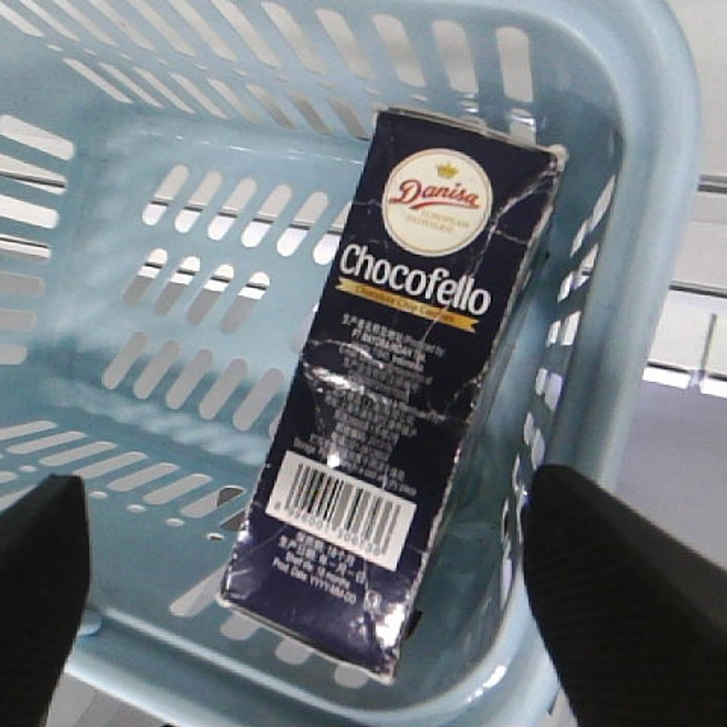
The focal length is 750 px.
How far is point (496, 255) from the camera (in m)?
0.159
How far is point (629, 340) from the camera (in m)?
0.153
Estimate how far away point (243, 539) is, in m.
0.176
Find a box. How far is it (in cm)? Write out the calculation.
Location: (402, 365)
Edges: (305, 643), (476, 131)
Size in pixels = √((476 − 305)² + (643 − 131)²) = 540 px
Real size ≈ 11.9 cm
Depth = focal length × real size ÷ size in pixels = 750 × 11.9 ÷ 540 = 16.5 cm
